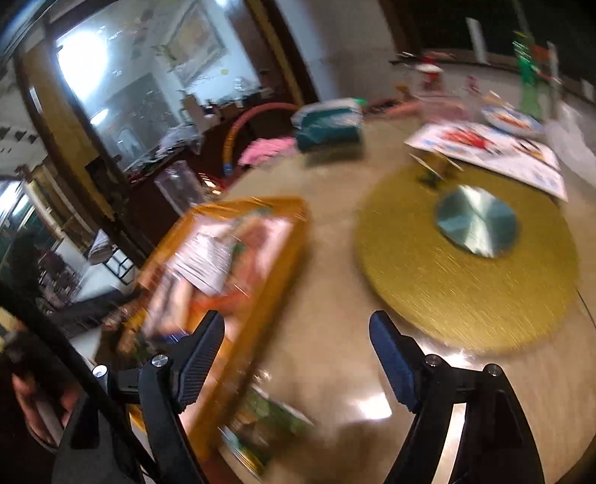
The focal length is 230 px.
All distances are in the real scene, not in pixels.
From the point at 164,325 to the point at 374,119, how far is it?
648 mm

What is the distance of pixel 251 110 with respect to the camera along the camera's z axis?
120.9 cm

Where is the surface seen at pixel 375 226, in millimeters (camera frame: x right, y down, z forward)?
(94, -19, 272)

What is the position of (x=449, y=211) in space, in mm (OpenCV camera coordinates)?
(183, -38, 238)

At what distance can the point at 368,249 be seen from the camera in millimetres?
252

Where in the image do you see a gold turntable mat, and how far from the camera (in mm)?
(469, 268), 186 mm

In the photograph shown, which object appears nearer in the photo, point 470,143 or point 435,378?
point 435,378

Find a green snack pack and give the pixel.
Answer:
[262,430]

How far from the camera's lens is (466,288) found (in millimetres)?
174

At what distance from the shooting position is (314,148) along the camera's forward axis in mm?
446

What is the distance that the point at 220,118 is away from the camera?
117.8 centimetres

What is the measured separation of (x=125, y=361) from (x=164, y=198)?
109.5 centimetres

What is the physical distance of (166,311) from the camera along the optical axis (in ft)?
0.65

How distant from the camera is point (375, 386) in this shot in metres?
0.17

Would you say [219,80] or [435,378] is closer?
[435,378]

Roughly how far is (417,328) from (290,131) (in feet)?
5.16

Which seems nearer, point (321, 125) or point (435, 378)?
point (435, 378)

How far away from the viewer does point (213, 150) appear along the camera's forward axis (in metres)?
1.17

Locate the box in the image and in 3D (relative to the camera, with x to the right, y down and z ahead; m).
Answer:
[277, 275], at (-0.020, 0.033, 0.226)

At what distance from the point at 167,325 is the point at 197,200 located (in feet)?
1.09

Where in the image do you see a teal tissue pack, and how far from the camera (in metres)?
(330,124), 0.411 metres
